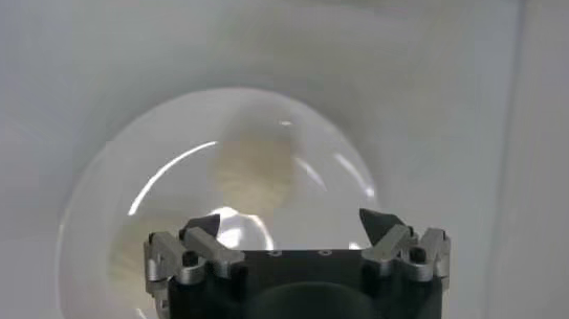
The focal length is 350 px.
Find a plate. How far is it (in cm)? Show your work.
Position in the image: (149, 185)
Edges: (58, 250), (349, 142)
Size in pixels = √((349 - 58)² + (250 - 142)²) = 310 px
Physical size ≈ 28.8 cm
Distance = focal length × physical size / size in pixels = 350 × 28.8 / 310 = 32.5 cm
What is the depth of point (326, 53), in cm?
38.3
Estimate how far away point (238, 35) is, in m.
0.354
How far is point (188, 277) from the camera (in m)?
0.139
